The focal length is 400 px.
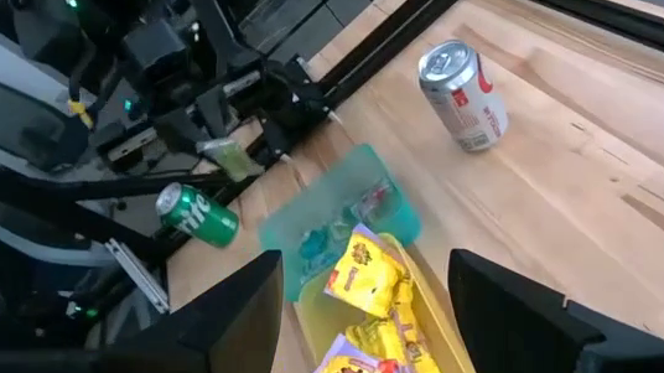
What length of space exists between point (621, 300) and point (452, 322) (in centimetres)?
14.2

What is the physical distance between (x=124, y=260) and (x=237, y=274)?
0.69m

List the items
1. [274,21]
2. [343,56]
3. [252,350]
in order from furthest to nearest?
1. [274,21]
2. [343,56]
3. [252,350]

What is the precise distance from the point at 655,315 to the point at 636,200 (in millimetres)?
102

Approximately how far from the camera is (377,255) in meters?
0.41

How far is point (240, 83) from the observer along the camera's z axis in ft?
1.90

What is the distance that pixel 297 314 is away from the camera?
1.665 ft

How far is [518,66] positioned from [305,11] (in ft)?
8.89

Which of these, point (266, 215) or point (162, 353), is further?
point (266, 215)

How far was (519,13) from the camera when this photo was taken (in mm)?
547

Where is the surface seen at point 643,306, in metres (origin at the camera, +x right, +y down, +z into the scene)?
(0.248, 0.096, 0.312)

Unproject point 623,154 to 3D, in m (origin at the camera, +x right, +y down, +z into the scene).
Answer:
(0.278, -0.031, 0.378)

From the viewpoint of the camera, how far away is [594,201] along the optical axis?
372mm

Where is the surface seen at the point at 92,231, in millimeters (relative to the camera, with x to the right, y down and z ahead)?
(-398, 74, 660)

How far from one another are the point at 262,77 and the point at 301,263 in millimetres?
278

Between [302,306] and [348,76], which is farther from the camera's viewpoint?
[348,76]

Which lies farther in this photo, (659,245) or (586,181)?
(586,181)

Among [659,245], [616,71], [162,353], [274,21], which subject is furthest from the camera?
[274,21]

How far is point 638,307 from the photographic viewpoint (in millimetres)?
313

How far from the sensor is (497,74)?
0.52 metres

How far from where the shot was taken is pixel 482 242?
41.6 centimetres

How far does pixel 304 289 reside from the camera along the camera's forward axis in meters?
0.43

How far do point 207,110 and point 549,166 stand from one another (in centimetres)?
35.0
